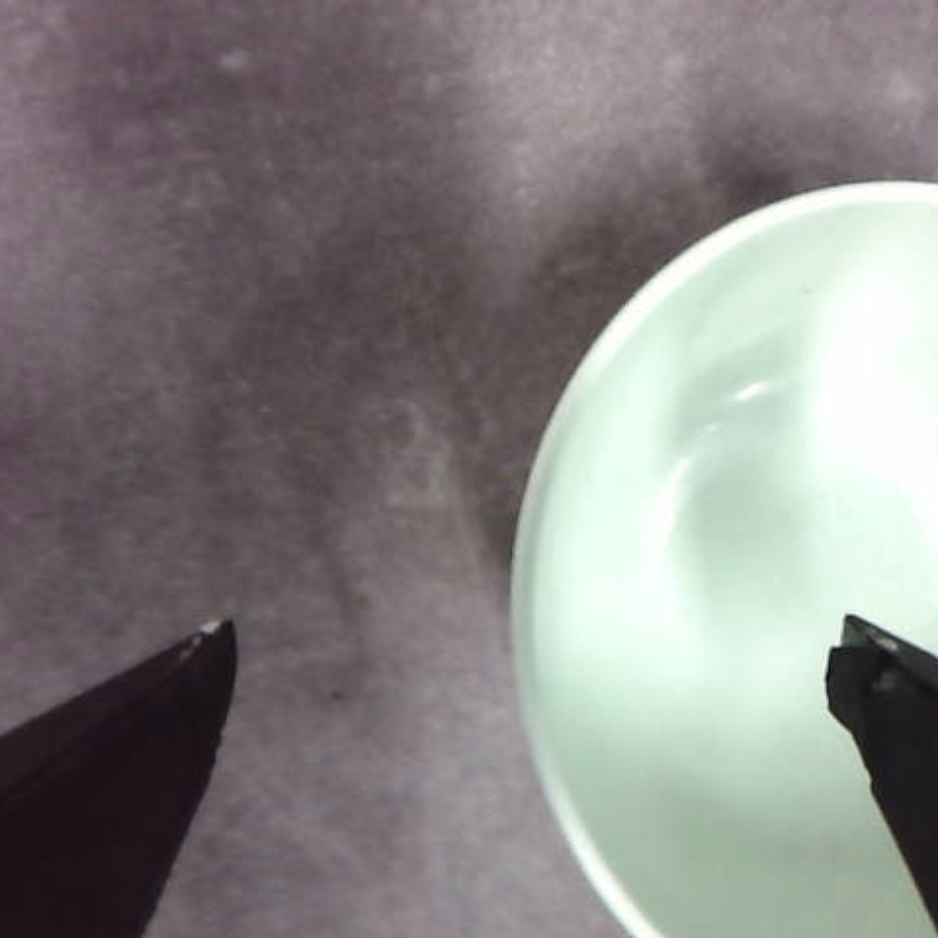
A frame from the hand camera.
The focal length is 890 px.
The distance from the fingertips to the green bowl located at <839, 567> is 9.5 centimetres.
